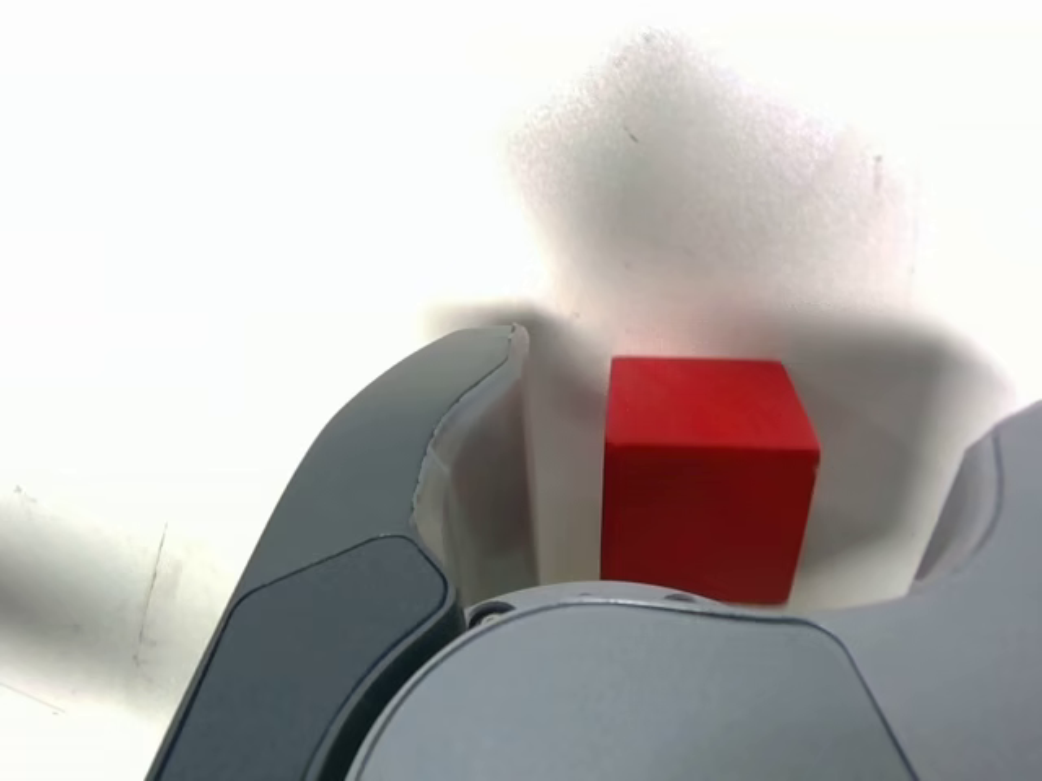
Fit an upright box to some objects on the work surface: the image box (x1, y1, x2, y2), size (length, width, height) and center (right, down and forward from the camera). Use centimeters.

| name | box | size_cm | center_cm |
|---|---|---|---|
| red cube | [601, 358, 819, 604] | [4.0, 3.9, 4.0] | [3.9, 1.7, 14.3] |

